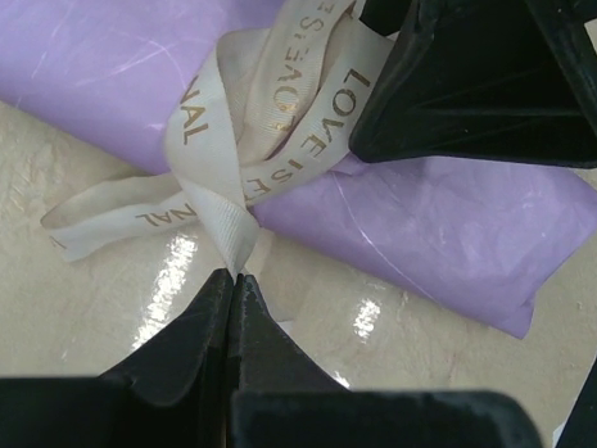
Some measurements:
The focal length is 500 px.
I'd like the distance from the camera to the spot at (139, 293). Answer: ~0.252 meters
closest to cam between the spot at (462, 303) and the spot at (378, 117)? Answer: The spot at (378, 117)
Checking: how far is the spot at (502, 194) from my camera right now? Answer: ~0.210 meters
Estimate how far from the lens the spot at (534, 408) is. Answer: ~0.264 meters
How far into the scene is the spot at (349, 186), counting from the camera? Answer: ~0.203 meters
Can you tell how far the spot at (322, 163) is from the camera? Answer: ~0.183 meters
